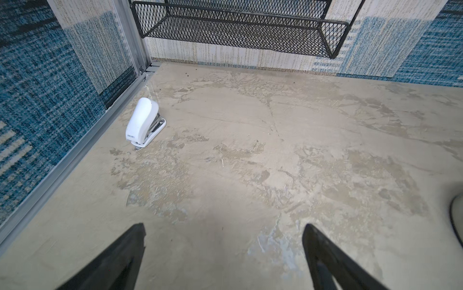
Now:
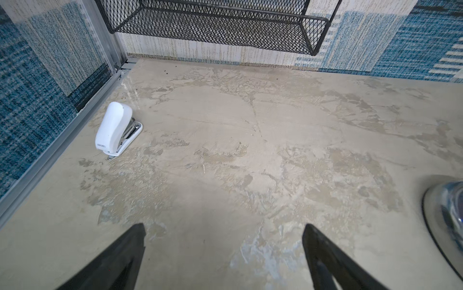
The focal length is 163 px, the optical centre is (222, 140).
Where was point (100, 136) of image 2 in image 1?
[130, 128]
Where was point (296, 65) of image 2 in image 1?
[314, 69]
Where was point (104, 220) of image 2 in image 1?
[131, 203]
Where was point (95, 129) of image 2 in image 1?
[125, 123]
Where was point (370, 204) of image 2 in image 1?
[391, 206]
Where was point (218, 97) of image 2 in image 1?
[236, 98]
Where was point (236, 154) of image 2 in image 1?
[253, 151]
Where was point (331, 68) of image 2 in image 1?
[350, 74]
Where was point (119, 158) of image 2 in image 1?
[144, 149]
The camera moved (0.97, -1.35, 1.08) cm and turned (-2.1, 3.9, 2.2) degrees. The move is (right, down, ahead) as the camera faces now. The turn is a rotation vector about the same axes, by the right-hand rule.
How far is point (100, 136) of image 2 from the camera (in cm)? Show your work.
Match in image 1: (130, 128)
Lens distortion: small
Corrected for the turn = (130, 128) rotated by (2.1, -3.9, -2.2) degrees = (114, 125)
Shift in x = 114 - 100 = 14 px
Pixels from centre = 114 - 222 = -108 px
Depth = (focal length * move right - pixels from centre * move ahead) / shift = (163 * 0.97 - (-108) * 1.08) / 14 = (158.11 - (-116.64)) / 14 = 274.75 / 14 = 19.6 cm
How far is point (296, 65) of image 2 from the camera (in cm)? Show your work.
Match in image 1: (314, 69)
Lens distortion: small, but non-square pixels can throw off triangulation
Estimated depth: about 41.0 cm
